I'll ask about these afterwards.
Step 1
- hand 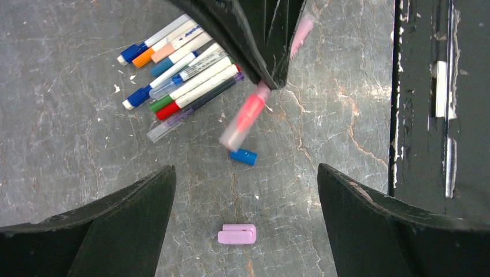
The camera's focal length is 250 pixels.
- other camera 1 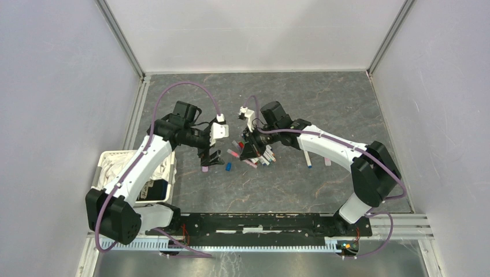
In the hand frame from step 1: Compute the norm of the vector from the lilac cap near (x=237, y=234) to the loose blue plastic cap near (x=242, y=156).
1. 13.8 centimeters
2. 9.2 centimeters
2.
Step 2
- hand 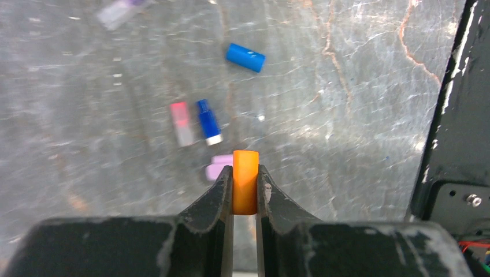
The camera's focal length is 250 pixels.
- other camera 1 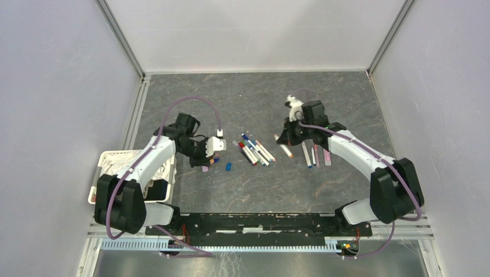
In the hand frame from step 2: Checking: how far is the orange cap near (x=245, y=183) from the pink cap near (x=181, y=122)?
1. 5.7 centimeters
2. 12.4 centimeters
2.
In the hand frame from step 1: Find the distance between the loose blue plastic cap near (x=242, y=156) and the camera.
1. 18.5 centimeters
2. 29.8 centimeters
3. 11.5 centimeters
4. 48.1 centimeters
2.
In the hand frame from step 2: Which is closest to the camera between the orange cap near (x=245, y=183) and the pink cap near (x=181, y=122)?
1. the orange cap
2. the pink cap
1.
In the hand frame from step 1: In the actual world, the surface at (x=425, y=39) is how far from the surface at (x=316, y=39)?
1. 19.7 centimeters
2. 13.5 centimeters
2.
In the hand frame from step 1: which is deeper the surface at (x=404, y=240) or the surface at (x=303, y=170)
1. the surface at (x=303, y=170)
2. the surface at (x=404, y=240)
1.
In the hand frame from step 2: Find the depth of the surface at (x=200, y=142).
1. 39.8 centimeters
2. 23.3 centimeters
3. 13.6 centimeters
2.
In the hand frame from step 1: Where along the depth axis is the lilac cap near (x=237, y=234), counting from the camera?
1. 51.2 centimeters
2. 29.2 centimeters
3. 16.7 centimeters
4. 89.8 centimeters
2.
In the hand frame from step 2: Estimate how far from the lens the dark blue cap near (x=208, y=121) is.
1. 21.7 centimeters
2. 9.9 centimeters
1.
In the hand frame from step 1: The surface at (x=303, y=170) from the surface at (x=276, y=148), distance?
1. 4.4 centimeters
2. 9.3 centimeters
1.
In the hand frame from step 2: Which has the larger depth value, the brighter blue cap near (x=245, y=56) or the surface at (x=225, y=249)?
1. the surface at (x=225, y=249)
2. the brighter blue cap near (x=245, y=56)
2.
